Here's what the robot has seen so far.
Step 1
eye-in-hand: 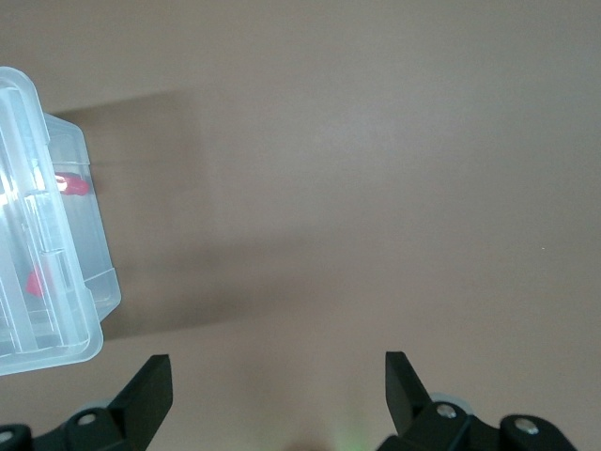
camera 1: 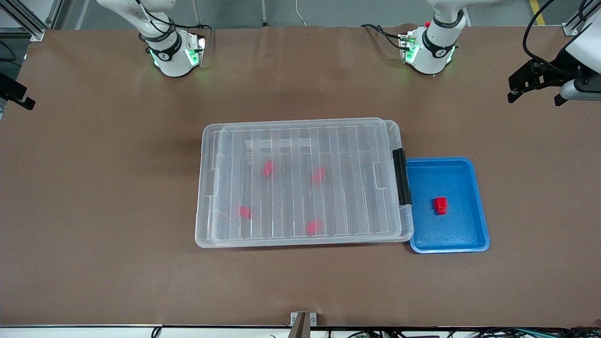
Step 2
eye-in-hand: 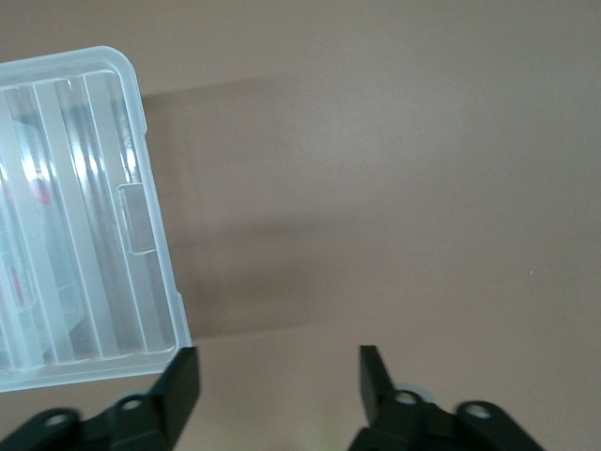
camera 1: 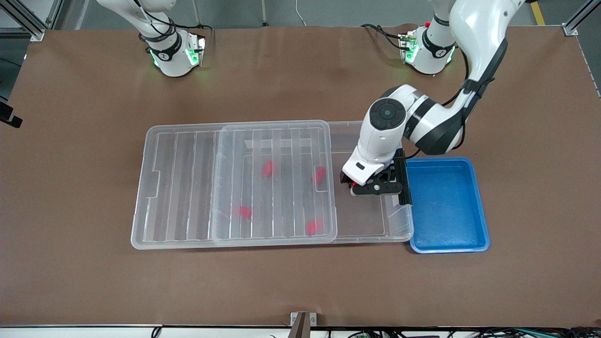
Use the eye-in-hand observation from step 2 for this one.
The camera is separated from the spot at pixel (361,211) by 24 in.
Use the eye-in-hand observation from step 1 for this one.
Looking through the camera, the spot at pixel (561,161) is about 24 in away.
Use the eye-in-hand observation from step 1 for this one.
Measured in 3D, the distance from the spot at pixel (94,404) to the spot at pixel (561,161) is 38 in.
